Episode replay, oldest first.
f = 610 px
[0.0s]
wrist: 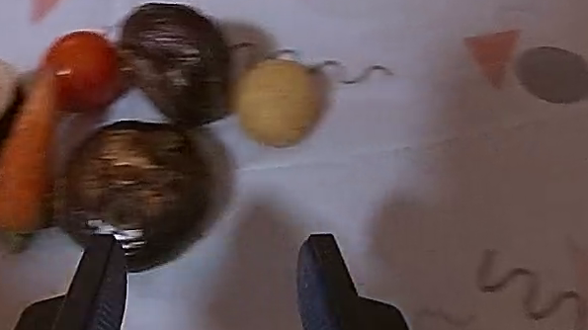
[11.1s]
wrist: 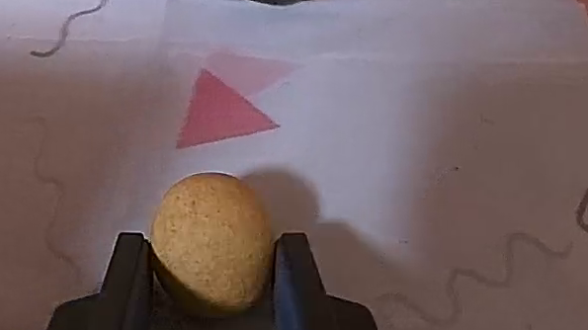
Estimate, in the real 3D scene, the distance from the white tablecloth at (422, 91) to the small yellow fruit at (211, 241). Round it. 3 inches
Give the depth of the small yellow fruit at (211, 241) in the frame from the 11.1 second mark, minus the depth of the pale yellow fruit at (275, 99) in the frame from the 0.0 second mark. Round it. -3 inches
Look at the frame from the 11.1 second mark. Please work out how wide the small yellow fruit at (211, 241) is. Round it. 1 inch
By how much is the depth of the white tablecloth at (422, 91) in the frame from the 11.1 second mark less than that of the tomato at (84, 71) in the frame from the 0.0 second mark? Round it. 2 inches
